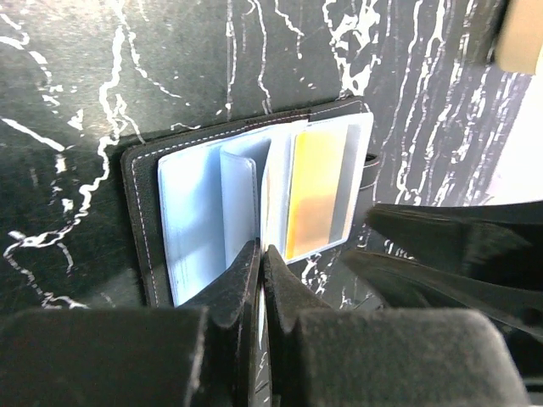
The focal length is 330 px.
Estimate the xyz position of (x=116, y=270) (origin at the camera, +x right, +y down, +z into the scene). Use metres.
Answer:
(-0.062, 0.027, 0.139)

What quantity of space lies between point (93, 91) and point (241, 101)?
62mm

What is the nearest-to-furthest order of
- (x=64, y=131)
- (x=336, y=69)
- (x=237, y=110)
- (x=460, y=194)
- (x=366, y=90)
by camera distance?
(x=64, y=131), (x=237, y=110), (x=336, y=69), (x=366, y=90), (x=460, y=194)

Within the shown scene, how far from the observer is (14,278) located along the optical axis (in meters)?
0.11

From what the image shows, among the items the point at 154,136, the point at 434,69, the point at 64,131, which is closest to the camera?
the point at 64,131

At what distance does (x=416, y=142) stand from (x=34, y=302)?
0.30 metres

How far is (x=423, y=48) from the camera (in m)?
0.24

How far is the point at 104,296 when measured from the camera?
0.458ft

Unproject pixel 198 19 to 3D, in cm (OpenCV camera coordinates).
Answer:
(-2.4, -6.8, 12.1)

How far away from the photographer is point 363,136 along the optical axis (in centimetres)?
19.6

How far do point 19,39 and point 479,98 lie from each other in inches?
17.08

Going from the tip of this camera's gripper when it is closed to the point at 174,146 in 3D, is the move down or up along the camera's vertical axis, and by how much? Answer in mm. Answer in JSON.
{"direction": "up", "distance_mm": 42}

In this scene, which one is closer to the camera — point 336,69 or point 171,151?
point 171,151

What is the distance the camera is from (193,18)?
0.391ft

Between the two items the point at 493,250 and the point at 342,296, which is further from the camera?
the point at 342,296

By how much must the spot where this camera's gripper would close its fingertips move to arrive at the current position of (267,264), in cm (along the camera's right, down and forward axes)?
(0.3, 0.1, -3.5)

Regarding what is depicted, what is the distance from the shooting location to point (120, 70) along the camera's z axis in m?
0.11

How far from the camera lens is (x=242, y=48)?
13.8 cm

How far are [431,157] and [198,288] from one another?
0.938 ft

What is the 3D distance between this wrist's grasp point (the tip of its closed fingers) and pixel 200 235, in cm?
3.0

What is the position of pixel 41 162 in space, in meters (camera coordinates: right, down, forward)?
(-0.071, -0.014, 0.104)

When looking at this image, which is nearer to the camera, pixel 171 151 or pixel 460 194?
pixel 171 151

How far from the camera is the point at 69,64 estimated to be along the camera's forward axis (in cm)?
9.9

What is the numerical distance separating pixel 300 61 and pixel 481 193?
57.0 cm

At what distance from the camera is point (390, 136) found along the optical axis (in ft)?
0.86

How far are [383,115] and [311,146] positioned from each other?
0.09 meters

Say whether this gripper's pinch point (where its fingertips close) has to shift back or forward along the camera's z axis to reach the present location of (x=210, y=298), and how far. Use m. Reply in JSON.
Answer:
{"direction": "back", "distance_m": 0.065}
